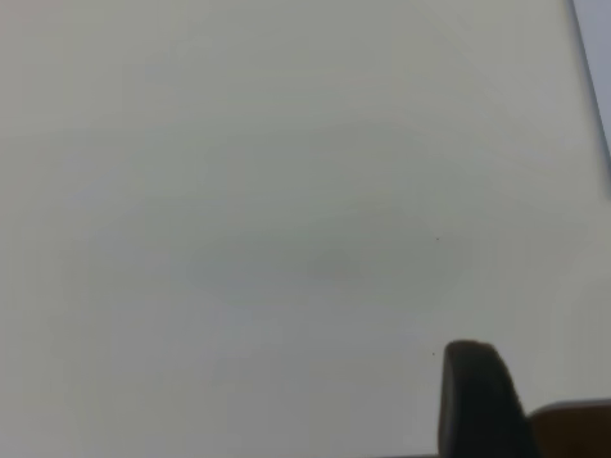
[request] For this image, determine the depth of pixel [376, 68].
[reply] approx. 22 in
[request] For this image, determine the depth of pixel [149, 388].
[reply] approx. 19 in
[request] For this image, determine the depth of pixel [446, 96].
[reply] approx. 22 in
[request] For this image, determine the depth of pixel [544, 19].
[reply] approx. 23 in
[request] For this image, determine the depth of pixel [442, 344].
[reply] approx. 19 in
